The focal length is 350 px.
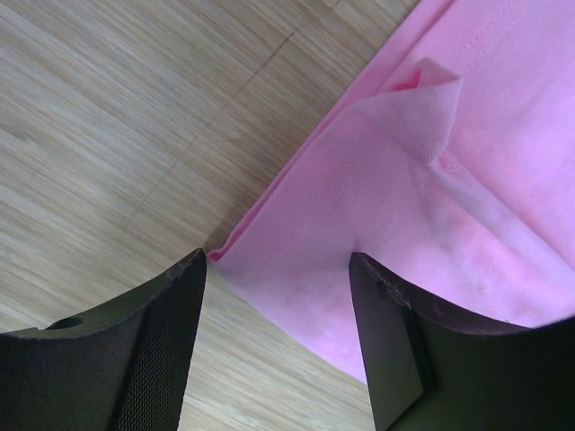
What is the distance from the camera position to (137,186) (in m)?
0.141

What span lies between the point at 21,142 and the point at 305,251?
0.390 ft

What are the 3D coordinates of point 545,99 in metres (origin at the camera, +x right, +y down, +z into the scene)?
(0.099, -0.045, 0.134)

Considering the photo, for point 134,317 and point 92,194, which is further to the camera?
point 92,194

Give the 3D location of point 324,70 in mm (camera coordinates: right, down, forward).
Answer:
(13, -54, 129)

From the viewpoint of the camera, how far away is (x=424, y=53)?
0.126 m

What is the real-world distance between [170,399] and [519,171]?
0.153 meters

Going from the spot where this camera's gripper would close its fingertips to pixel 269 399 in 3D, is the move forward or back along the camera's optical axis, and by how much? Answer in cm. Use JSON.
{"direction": "forward", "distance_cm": 3.3}

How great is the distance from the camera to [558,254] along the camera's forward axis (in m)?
0.154

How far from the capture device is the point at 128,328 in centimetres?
7.3

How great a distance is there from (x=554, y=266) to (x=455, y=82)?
10.9cm

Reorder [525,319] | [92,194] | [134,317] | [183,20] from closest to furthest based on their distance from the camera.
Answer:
1. [134,317]
2. [183,20]
3. [92,194]
4. [525,319]

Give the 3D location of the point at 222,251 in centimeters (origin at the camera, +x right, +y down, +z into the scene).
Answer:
(-2.8, 1.5, 15.1)

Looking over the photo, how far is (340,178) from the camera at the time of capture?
0.138 m

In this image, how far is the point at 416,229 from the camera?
0.482 ft

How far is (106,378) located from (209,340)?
0.109m

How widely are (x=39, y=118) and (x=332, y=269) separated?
13.0cm

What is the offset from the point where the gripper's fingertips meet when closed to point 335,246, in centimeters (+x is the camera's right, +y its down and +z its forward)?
(2.3, -0.6, 0.0)

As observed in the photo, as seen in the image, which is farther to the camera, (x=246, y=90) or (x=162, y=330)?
(x=246, y=90)

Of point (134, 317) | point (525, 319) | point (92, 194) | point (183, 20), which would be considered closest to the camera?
point (134, 317)

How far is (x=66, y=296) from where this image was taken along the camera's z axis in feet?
0.515

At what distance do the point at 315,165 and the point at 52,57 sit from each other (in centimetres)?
10.2

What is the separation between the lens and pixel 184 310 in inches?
4.54

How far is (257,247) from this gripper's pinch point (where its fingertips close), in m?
0.011

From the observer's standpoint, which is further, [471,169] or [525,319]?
[525,319]

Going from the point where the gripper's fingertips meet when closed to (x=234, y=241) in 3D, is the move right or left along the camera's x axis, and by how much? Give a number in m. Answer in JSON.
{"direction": "left", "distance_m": 0.020}

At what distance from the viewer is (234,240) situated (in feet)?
0.490
